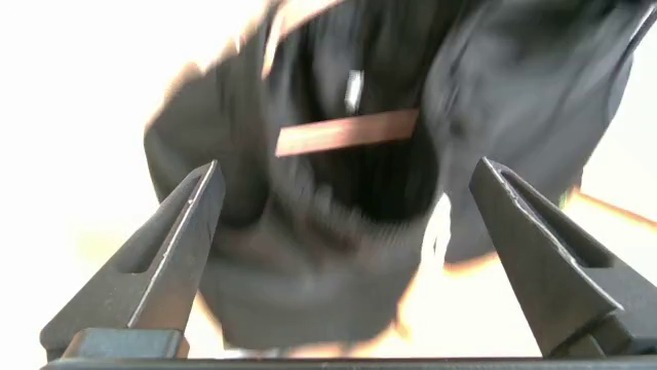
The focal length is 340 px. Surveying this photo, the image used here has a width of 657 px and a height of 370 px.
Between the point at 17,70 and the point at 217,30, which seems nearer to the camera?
the point at 17,70

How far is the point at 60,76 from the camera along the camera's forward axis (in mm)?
520

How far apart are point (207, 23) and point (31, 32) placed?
0.257 m

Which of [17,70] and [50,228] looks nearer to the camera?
[17,70]

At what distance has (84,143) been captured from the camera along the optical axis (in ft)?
1.906

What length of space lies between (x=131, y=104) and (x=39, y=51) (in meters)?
0.138

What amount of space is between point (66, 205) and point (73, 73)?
24.9 centimetres

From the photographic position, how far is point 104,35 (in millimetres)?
533

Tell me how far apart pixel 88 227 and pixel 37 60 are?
0.328 metres

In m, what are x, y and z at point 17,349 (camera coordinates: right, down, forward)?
(-0.563, 0.306, 0.624)

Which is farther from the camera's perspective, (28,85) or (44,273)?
(44,273)

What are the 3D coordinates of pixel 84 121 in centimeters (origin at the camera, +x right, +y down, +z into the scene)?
(-40.3, -10.5, 56.7)

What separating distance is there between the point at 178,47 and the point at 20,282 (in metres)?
0.498

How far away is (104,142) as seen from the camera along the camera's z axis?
1.965 feet

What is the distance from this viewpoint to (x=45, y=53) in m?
0.499

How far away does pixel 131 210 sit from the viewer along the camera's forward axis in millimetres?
692

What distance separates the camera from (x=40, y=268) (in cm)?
62.0

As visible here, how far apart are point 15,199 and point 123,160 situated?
17.3cm

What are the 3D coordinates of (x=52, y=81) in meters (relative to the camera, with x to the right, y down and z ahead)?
(-0.416, -0.157, 0.517)

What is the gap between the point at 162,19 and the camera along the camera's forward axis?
0.575 metres

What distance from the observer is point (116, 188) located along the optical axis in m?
0.651
